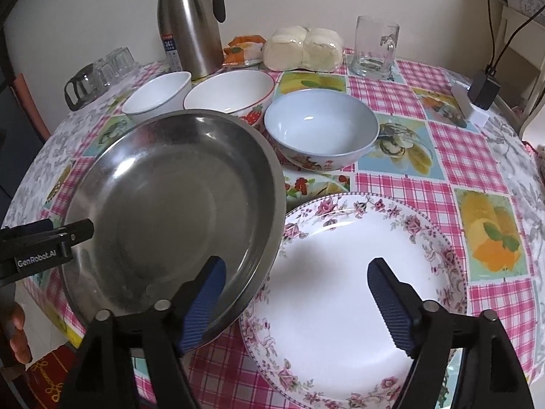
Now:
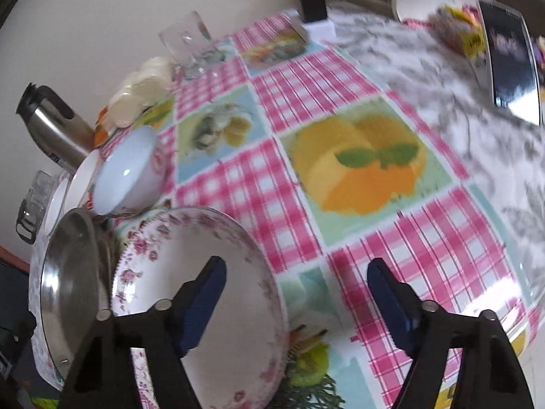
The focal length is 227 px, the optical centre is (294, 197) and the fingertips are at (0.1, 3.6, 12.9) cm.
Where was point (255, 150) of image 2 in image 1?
[436, 186]
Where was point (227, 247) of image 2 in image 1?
[419, 252]
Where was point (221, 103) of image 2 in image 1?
[403, 124]
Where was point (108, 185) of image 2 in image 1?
[284, 118]
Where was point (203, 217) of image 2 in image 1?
[413, 220]
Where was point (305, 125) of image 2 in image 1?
[469, 190]
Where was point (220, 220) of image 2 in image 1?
[429, 231]
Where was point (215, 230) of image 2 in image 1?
[415, 234]
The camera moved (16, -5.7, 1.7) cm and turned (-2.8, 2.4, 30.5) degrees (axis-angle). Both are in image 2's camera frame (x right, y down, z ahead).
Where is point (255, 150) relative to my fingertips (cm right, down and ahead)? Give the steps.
In image 1: (436, 186)
Lens distortion: too large to triangulate
Depth ~ 21.2 cm
Right of the camera ~ -3.8 cm
Down from the camera ~ -4.5 cm
From the fingertips = (right, down, depth) - fingertips = (-3.8, -4.5, 21.2) - (0.1, 3.6, 12.9) = (-3.9, -8.1, 8.3) cm
If I closed now, would that point be between the fingertips? no
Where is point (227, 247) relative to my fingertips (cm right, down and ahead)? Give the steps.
In image 1: (419, 252)
Lens distortion: too large to triangulate
Depth ~ 16.3 cm
Right of the camera ~ -5.1 cm
Down from the camera ~ 3.7 cm
From the fingertips = (right, down, depth) - fingertips = (-5.1, 3.7, 16.3) - (0.1, 3.6, 12.9) = (-5.2, 0.1, 3.4) cm
If I closed now, would that point be between the fingertips? no
